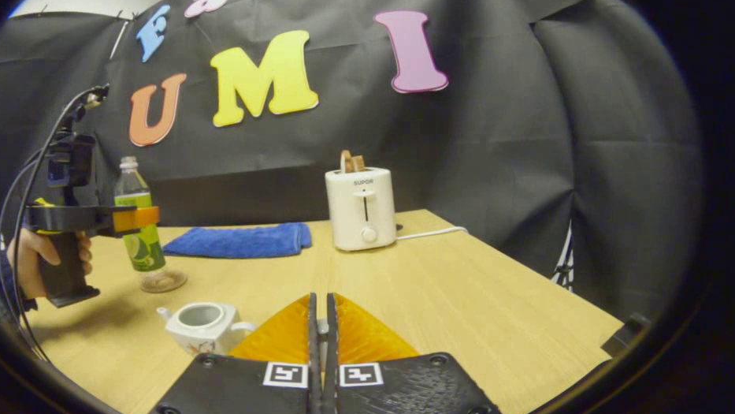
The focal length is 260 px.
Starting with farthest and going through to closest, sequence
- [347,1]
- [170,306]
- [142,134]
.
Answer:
[142,134] → [347,1] → [170,306]

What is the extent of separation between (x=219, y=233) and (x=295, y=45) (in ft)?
2.179

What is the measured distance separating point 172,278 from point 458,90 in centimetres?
81.2

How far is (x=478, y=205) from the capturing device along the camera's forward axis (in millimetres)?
666

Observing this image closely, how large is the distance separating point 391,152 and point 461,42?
0.439m

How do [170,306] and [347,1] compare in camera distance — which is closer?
[170,306]

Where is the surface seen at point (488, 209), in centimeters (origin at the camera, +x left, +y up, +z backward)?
(-34.2, -1.5, -65.5)

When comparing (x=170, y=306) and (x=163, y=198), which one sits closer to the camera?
(x=170, y=306)

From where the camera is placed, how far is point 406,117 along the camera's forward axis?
2.063 ft

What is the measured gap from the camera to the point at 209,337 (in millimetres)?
132

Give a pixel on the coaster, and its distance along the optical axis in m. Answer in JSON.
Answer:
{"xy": [166, 281], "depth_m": 0.302}

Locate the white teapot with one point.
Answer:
(202, 326)

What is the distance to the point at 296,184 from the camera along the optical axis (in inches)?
26.57

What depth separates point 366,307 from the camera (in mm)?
290

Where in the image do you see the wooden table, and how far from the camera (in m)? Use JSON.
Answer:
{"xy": [487, 305], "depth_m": 0.253}

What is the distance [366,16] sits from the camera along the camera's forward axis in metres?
0.573

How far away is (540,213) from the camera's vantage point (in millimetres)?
588

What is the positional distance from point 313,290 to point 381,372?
290 mm

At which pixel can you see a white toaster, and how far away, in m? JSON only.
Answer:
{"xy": [361, 208], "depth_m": 0.466}

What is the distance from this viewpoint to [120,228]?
0.182 metres

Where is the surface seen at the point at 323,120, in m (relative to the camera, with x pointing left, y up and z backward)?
(0.115, 0.265, -0.639)

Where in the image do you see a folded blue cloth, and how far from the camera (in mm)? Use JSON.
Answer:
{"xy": [240, 239], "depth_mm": 525}
